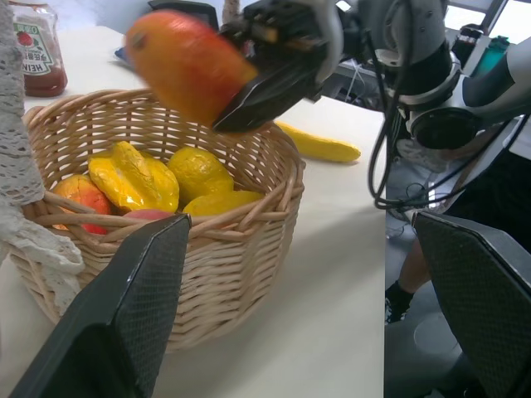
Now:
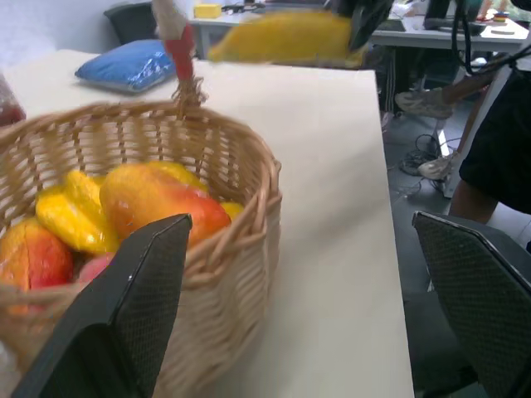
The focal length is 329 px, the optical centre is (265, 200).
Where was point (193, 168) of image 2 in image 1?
[223, 160]
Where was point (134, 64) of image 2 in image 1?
hidden
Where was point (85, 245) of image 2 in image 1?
[125, 204]
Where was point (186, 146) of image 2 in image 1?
[221, 140]
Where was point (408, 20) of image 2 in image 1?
hidden
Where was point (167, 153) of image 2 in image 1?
[202, 143]
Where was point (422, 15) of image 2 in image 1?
hidden
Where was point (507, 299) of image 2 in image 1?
on the gripper
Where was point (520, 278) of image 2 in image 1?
on the gripper
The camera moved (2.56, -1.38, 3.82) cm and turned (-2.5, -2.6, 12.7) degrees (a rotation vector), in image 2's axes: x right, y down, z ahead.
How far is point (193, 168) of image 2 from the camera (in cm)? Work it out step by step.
Same point in image 1: (223, 160)
Lens distortion: small
Without the rotation = (223, 160) rotated by (2.5, 2.6, -12.7) degrees = (228, 154)
Shift in x = 228 - 193 = 35 px
Pixels from centre = 228 - 265 = -37 px
Depth = (focal length * move right - pixels from centre * move ahead) / shift = (329 * 2.56 - (-37) * 3.82) / 35 = (842.24 - (-141.34)) / 35 = 983.58 / 35 = 28.1 cm
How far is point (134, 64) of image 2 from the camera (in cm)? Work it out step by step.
Same point in image 1: hidden, so can't triangulate
Estimated depth ~ 57.9 cm
